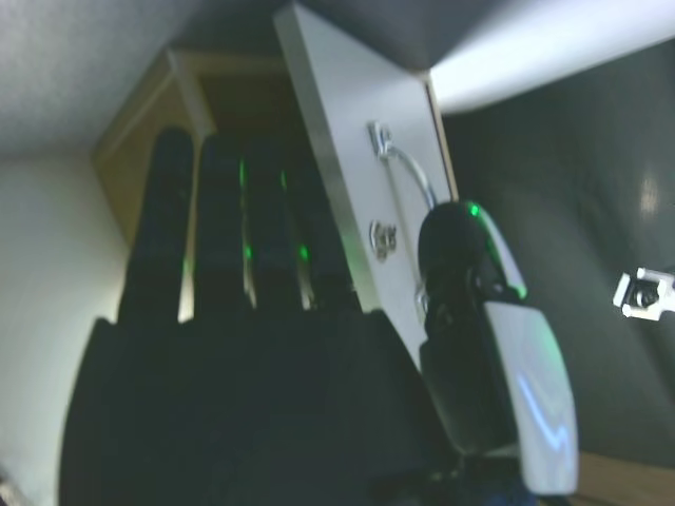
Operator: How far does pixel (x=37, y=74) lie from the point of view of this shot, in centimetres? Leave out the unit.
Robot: 15.6
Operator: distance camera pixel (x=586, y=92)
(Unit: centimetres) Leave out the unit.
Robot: 65.8
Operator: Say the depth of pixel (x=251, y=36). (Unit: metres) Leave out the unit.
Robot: 0.186
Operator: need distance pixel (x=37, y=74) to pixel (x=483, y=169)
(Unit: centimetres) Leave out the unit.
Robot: 87.9
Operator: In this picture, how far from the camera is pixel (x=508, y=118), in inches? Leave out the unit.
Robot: 30.3
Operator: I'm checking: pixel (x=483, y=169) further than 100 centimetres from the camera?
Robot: No
